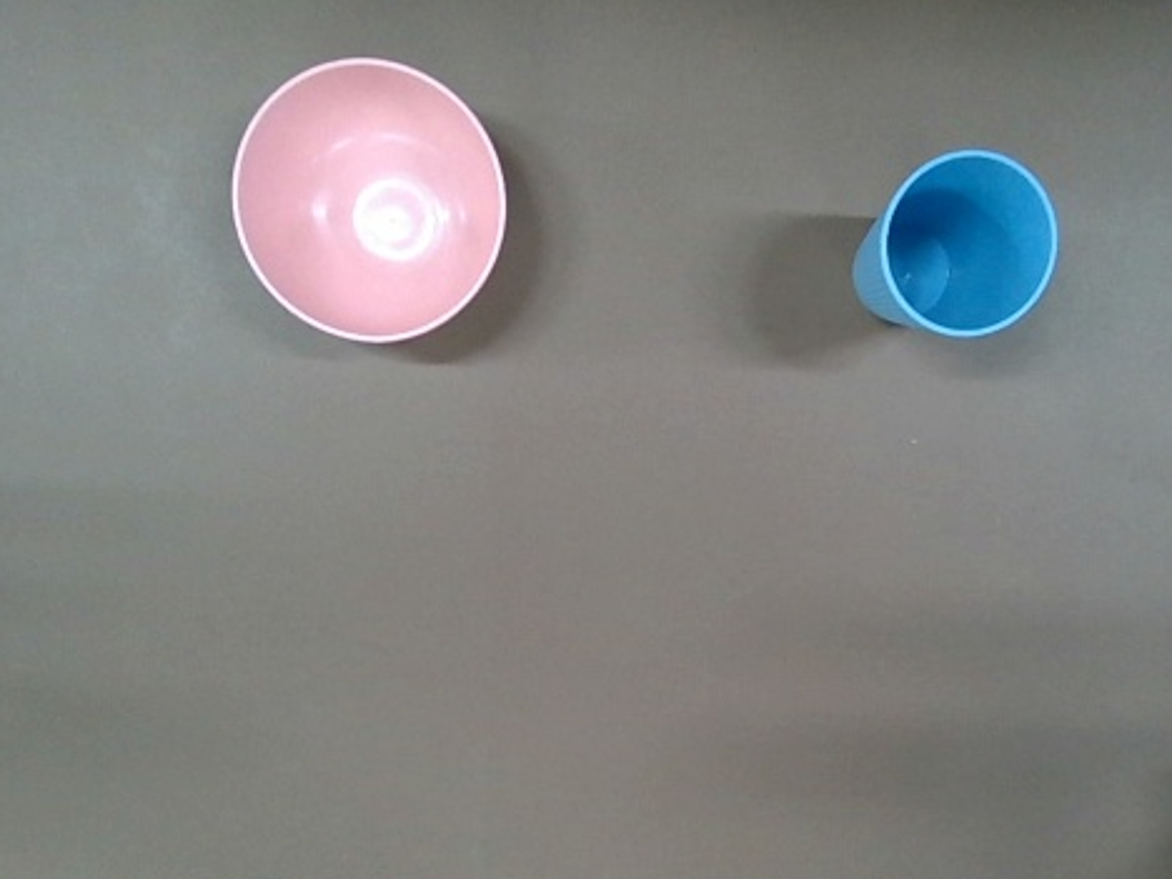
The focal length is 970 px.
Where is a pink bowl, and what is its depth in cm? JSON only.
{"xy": [369, 184], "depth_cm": 51.5}
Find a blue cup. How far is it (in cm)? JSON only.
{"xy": [957, 259], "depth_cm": 53.4}
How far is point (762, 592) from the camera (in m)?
0.57
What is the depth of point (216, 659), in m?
0.57
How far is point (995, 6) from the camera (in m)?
0.52
